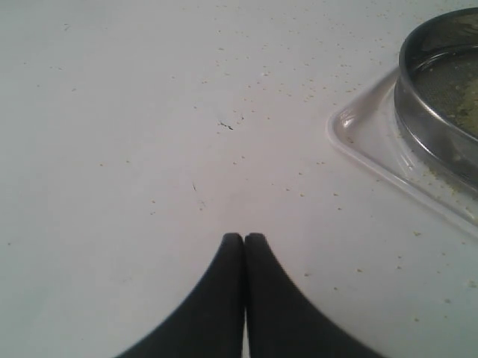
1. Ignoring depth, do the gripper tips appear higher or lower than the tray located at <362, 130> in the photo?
lower
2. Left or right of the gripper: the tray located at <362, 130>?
right
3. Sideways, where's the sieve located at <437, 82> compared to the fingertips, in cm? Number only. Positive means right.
+17.6
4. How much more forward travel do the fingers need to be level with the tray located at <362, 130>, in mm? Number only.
195
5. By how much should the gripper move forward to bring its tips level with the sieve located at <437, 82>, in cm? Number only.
23.4
